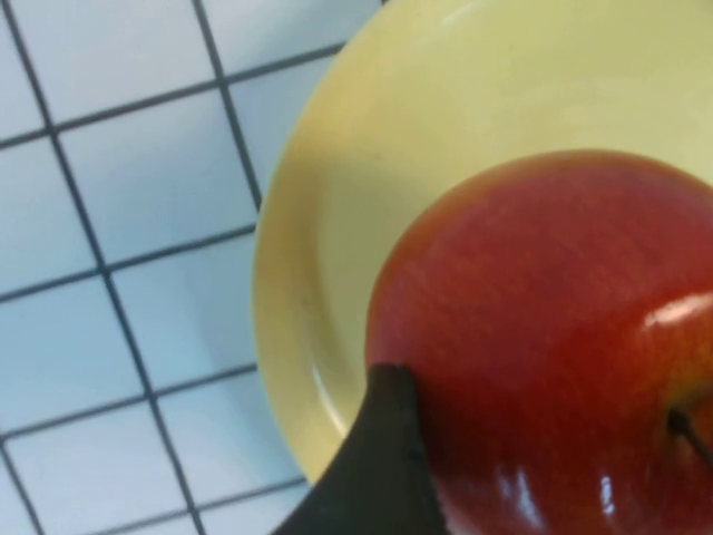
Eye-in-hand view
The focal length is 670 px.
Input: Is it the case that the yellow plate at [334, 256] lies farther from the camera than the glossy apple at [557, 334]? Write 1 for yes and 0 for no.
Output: 1
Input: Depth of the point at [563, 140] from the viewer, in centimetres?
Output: 18.8 centimetres
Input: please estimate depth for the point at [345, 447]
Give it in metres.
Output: 0.089 metres
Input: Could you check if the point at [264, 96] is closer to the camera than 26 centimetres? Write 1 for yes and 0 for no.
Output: 1
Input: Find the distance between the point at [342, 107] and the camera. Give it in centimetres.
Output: 17.6 centimetres
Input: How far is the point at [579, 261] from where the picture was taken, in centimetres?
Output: 9.4 centimetres
